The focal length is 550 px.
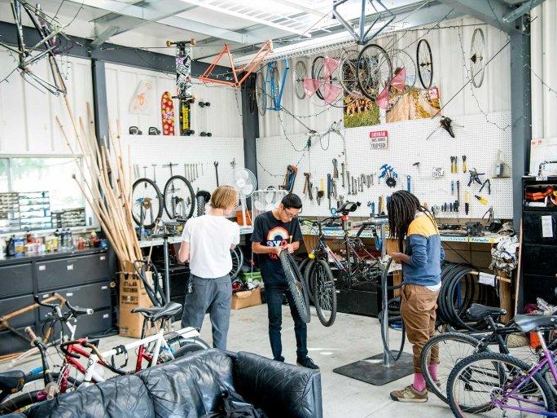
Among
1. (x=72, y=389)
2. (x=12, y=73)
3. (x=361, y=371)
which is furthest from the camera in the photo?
(x=12, y=73)

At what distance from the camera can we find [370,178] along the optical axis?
7.26 m

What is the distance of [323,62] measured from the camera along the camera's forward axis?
7.61 meters

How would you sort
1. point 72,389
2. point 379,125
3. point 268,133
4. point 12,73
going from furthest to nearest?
point 268,133 → point 379,125 → point 12,73 → point 72,389

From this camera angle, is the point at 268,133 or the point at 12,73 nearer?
the point at 12,73

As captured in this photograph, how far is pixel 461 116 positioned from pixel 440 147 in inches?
17.2

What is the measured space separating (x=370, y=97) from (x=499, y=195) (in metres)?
1.93

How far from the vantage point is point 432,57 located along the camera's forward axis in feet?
21.7

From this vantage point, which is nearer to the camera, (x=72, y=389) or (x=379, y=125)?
(x=72, y=389)

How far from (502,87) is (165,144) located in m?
4.29

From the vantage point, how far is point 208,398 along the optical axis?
3100mm

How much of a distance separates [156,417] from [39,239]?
383cm

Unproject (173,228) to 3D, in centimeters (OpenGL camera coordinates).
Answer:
(-135, -25, -701)

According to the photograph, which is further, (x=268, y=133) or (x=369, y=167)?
(x=268, y=133)

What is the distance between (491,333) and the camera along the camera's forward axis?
3.46m

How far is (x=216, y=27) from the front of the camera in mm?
7005

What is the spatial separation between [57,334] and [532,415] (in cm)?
468

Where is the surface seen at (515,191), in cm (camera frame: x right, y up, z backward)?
(251, 19, -581)

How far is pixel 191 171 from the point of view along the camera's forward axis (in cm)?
783

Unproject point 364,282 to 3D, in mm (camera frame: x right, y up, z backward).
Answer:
(985, -840, -6283)

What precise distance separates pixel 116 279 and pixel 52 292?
770mm

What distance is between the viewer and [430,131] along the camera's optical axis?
21.9 feet

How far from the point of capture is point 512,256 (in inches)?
215
